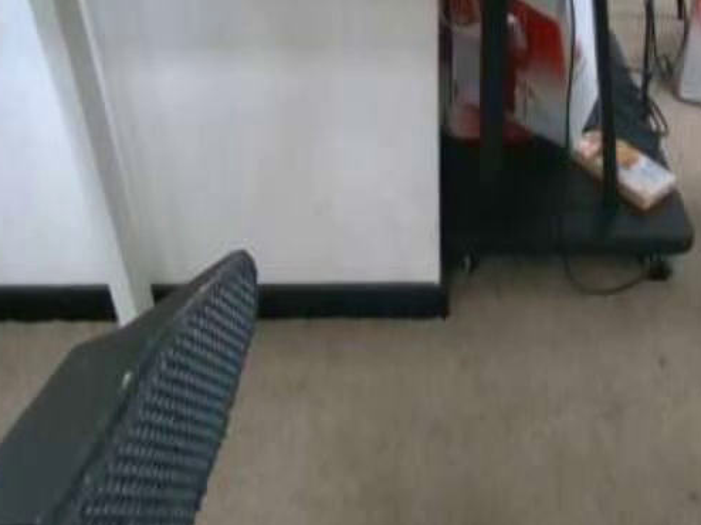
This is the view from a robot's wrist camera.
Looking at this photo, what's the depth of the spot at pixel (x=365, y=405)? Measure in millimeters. 965 millimeters
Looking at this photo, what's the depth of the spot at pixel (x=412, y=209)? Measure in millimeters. 987 millimeters
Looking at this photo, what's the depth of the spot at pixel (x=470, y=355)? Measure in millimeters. 1003 millimeters
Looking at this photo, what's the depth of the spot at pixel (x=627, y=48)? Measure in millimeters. 1643 millimeters
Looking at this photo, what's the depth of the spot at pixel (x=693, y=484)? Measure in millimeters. 824 millimeters
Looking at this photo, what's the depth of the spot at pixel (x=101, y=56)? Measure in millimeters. 930 millimeters
